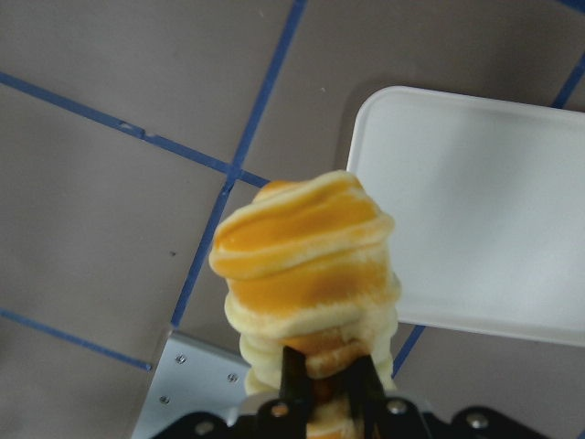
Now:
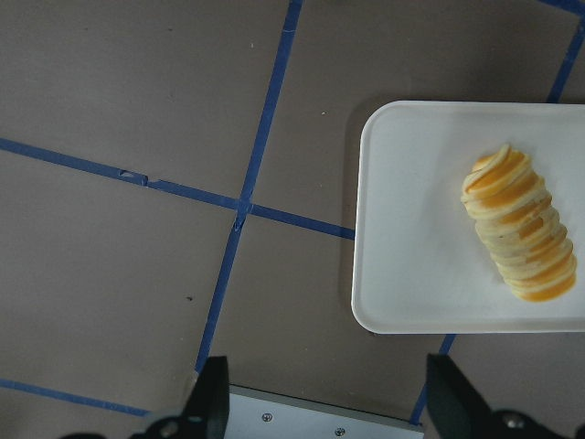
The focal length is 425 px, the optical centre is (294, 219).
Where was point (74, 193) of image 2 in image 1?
[74, 137]
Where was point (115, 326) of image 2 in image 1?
[101, 270]
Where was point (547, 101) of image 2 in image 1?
[553, 104]
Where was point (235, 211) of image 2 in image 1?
[225, 175]
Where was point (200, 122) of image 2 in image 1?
[201, 83]
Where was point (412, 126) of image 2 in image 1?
[410, 114]
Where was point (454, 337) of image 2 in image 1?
[423, 328]
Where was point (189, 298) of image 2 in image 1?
[172, 253]
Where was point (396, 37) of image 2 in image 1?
[405, 21]
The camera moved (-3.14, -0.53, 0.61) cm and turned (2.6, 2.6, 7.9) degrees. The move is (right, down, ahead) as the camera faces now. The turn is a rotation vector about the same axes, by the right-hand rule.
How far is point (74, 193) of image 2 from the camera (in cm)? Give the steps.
In image 1: (74, 137)
Lens distortion: small
Without the rotation = (74, 137) rotated by (-2.6, -2.6, -7.9) degrees = (42, 188)
Shift in x = 42 - 74 = -32 px
Pixels from centre = 42 - 294 = -252 px
Depth = (focal length * move right - pixels from centre * move ahead) / shift = (425 * (-3.14) - (-252) * 0.61) / (-32) = (-1334.5 - (-153.72)) / (-32) = -1180.78 / (-32) = 36.9 cm
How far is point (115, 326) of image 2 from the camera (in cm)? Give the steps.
In image 1: (101, 270)
Lens distortion: small
Without the rotation = (101, 270) rotated by (-2.6, -2.6, -7.9) degrees = (86, 319)
Shift in x = 86 - 115 = -29 px
Pixels from centre = 86 - 294 = -208 px
Depth = (focal length * move right - pixels from centre * move ahead) / shift = (425 * (-3.14) - (-208) * 0.61) / (-29) = (-1334.5 - (-126.88)) / (-29) = -1207.62 / (-29) = 41.6 cm
